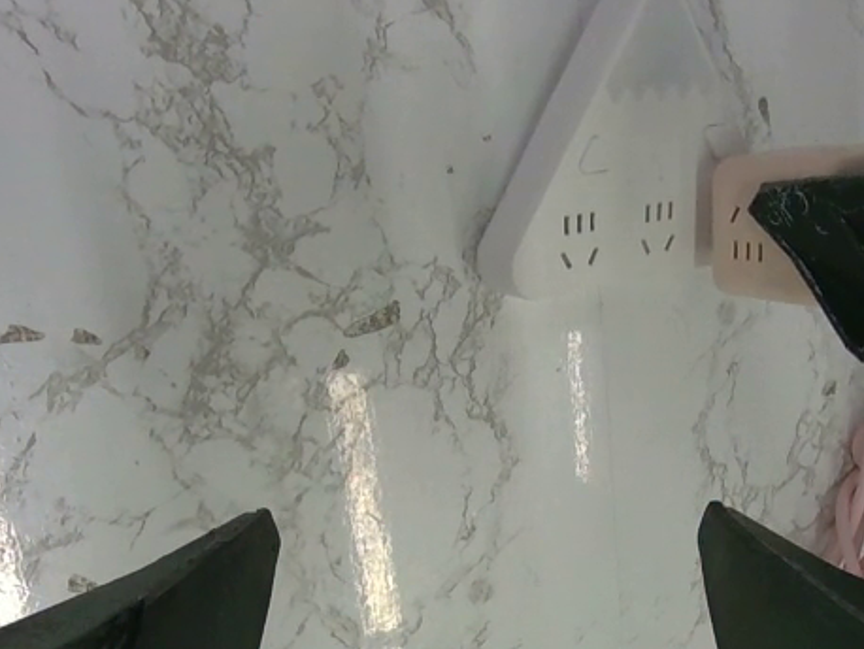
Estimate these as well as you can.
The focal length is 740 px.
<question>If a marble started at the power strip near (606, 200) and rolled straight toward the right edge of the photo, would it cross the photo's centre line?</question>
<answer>no</answer>
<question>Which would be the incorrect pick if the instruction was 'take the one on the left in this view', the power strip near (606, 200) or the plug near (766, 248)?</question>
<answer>the plug</answer>
